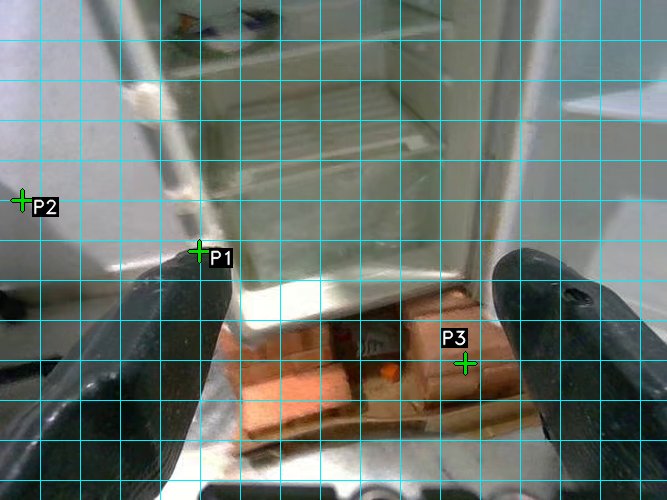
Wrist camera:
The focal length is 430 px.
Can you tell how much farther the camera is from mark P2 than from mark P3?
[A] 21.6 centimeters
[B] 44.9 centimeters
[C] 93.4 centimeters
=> A
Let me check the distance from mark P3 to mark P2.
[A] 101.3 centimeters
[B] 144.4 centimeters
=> A
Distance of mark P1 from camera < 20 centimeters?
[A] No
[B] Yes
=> B
